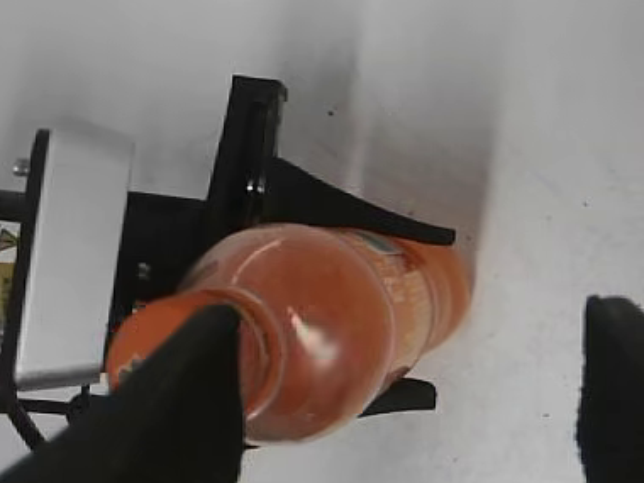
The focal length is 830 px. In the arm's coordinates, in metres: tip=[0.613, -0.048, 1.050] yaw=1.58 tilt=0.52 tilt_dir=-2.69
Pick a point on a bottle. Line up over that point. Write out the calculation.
Bottle: at (341, 326)
Where the gripper would land: (539, 271)
Gap right in the image: about -0.032 m
Gap up in the image: about -0.003 m
Image right, in the arm's axes = (cos(yaw), sin(yaw)) = (cos(1.58), sin(1.58)) = (-0.009, 1.000)
Image up, in the arm's axes = (-sin(yaw), cos(yaw)) = (-1.000, -0.009)
Move = gap right * image right + gap up * image up = -0.032 * (-0.009, 1.000) + (-0.003) * (-1.000, -0.009) = (0.003, -0.032) m
Goal = tip + move = (0.613, -0.048) + (0.003, -0.032) = (0.616, -0.080) m
Distance to move = sqrt(0.003^2 + (-0.032)^2) = 0.032 m
Lined up to begin with (within 0.02 m)? 0.032 >= 0.02, so no
